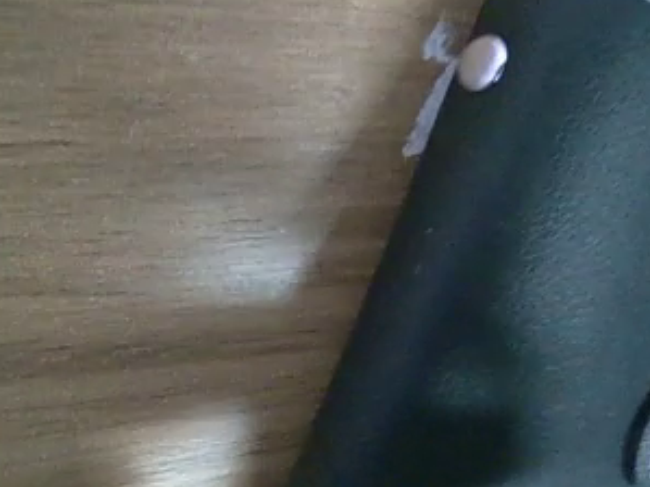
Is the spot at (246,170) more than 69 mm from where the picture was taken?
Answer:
yes
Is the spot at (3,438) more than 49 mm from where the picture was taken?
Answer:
yes
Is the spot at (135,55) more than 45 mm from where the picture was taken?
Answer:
yes
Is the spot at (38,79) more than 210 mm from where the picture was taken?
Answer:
no
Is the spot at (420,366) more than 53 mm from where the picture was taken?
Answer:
yes
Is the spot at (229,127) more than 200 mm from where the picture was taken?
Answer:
no
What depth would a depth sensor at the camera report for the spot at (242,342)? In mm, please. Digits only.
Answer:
106
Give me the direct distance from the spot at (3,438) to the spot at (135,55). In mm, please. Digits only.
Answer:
44
